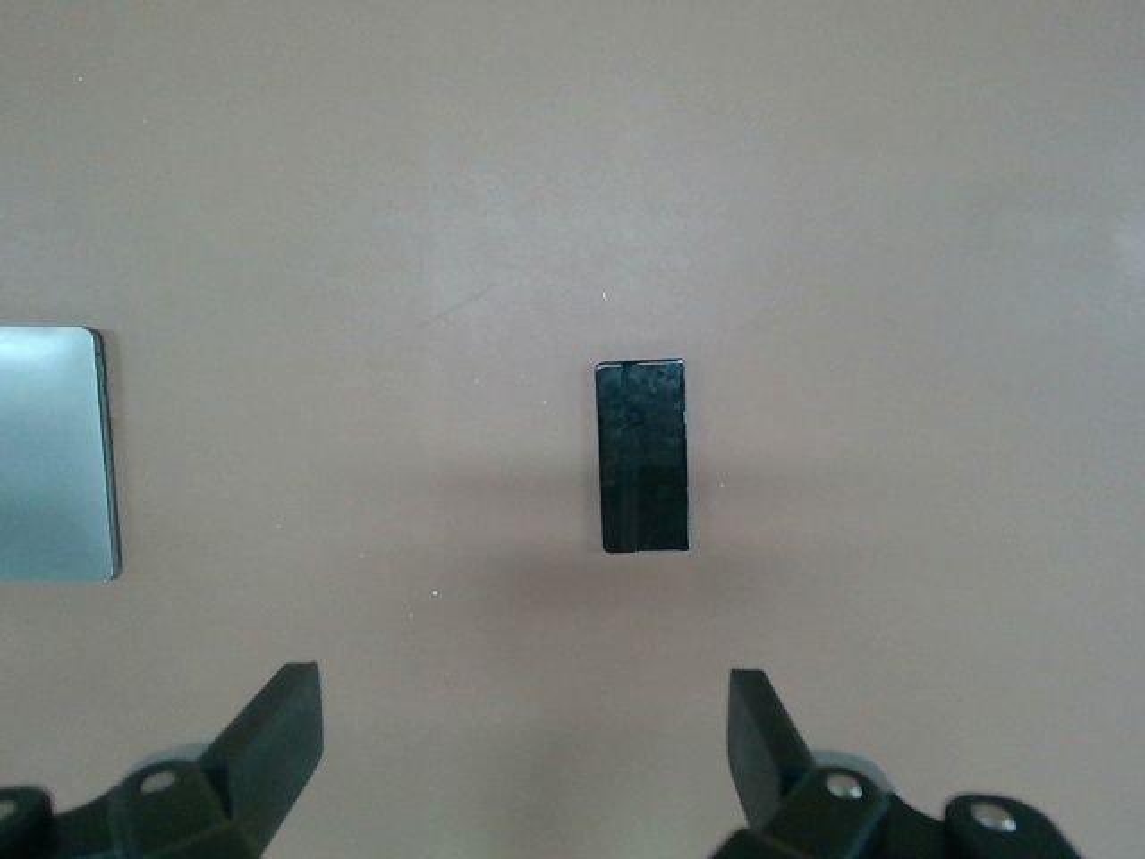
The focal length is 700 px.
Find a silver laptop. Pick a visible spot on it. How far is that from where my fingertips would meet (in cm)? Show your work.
Where the fingertips would meet: at (531, 684), depth ≈ 16.4 cm
Silver laptop: at (58, 487), depth ≈ 57.1 cm
Forward = object depth - fingertip depth = 57.1 - 16.4 = 40.7 cm
Right of the fingertips ≈ -42.1 cm
Down from the fingertips ≈ -1.4 cm
Straight-line distance = sqrt(forward^2 + right^2 + down^2) = sqrt(40.7^2 + (-42.1)^2 + (-1.4)^2) = 58.6 cm
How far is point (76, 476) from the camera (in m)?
0.57
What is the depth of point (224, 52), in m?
0.53
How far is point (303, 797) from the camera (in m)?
0.61
